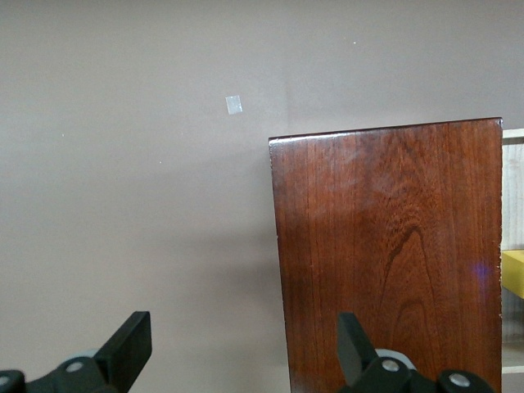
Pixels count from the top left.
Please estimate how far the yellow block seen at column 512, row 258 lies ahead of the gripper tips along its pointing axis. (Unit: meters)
0.253 meters
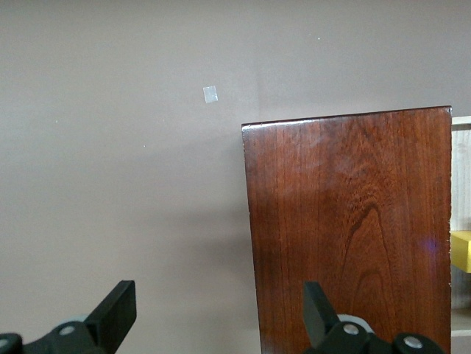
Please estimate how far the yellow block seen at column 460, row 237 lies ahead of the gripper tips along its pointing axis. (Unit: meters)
0.255 meters
